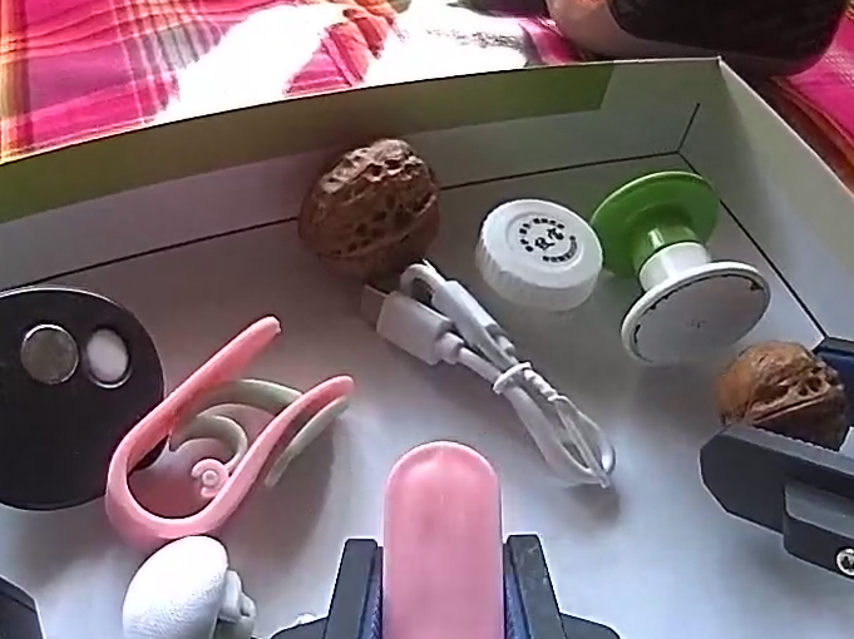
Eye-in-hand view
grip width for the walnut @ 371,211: 3 centimetres
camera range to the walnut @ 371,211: 15 centimetres
